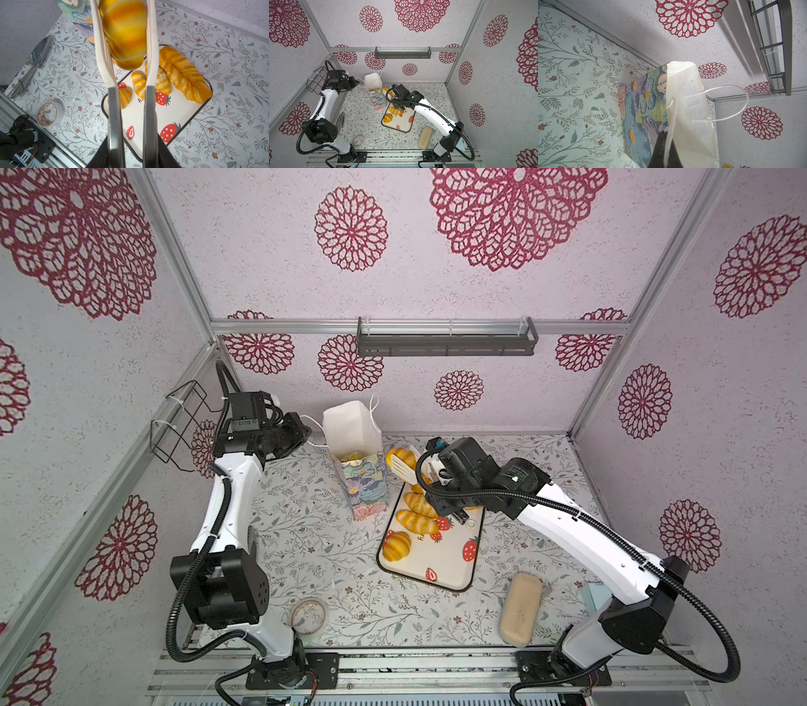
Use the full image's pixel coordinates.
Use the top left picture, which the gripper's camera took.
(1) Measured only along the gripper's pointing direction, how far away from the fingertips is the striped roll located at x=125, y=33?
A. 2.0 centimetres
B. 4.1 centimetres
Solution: B. 4.1 centimetres
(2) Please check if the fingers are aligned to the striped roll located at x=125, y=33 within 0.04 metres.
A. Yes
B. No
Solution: B. No
